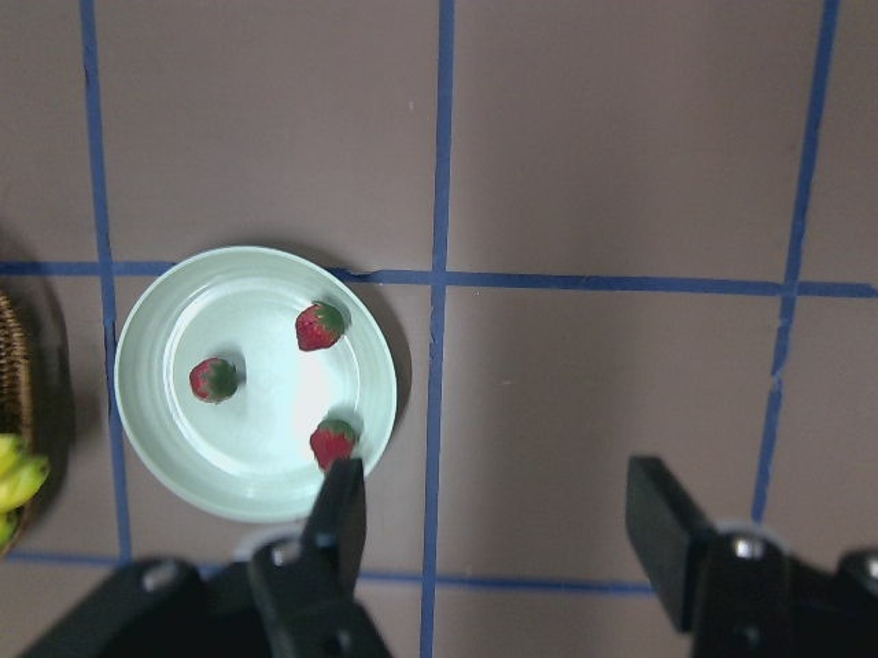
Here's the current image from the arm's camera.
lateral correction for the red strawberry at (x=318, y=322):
0.105 m to the left
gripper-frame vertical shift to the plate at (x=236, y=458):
0.121 m down
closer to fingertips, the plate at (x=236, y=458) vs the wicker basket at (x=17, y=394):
The plate
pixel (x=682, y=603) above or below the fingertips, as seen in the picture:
Below
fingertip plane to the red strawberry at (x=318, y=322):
0.267 m
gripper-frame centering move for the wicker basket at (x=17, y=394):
0.324 m to the left, then 0.068 m down
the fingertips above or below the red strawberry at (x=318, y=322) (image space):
Below
